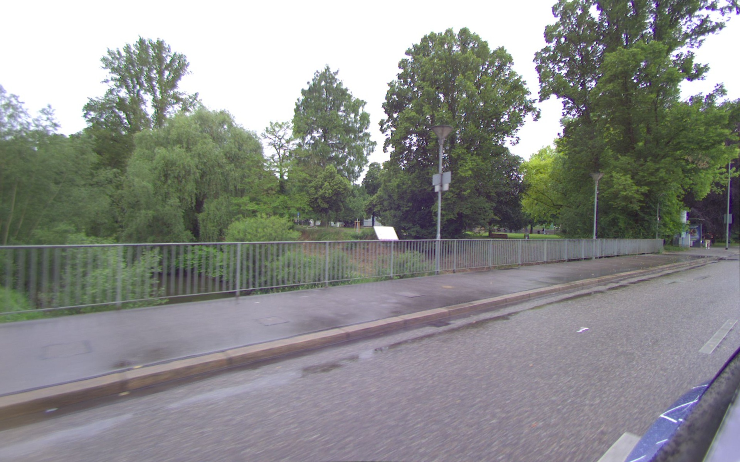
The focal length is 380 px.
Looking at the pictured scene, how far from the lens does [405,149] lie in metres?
38.4

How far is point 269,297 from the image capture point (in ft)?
94.5

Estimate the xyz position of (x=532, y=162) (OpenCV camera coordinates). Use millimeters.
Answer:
(21161, -7782, 48247)

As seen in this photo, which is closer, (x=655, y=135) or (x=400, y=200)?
(x=655, y=135)

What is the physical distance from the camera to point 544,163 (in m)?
47.7

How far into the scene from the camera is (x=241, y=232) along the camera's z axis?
3172 cm

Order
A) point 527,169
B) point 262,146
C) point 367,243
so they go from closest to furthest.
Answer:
point 367,243 < point 527,169 < point 262,146

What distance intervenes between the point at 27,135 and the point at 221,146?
26.7 m

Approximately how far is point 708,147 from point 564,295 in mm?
22100

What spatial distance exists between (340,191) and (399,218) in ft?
48.1

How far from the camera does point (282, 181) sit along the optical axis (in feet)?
173

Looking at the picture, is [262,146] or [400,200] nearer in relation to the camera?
[400,200]

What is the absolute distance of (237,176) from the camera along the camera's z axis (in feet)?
170

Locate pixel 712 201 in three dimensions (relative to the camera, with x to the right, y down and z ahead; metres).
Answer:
(39.10, -2.76, 43.02)

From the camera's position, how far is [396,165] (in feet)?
121

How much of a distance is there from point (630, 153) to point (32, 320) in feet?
115

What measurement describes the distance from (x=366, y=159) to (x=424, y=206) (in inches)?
1002

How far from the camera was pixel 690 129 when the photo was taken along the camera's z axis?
2575 cm

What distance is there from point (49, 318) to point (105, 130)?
61.2 m

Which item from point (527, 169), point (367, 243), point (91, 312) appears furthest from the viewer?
point (527, 169)

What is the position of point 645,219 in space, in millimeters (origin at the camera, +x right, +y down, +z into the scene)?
(21329, -528, 29097)

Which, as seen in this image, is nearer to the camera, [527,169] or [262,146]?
[527,169]

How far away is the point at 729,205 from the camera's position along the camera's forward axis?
1664 inches
